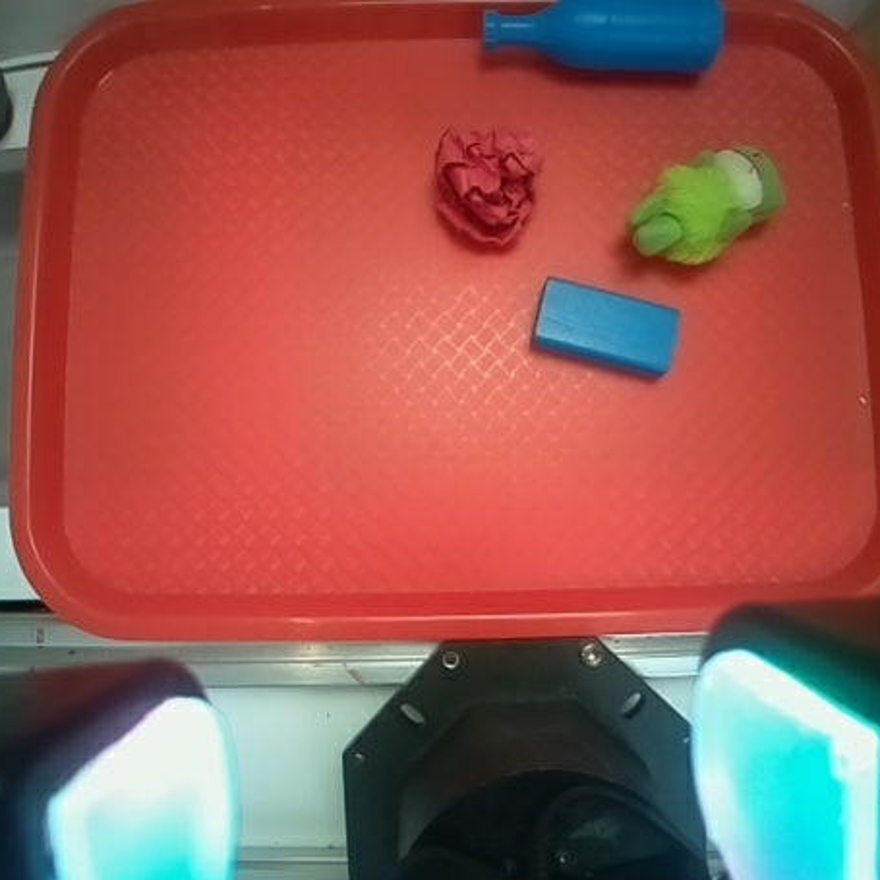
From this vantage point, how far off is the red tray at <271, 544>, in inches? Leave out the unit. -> 11.4
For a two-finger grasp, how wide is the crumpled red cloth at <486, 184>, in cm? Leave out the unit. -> 4.5
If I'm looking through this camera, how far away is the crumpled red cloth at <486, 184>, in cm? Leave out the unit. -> 27.1
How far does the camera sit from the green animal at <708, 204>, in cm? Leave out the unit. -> 27.0
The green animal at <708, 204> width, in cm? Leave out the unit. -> 4.3
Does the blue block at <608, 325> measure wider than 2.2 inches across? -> no
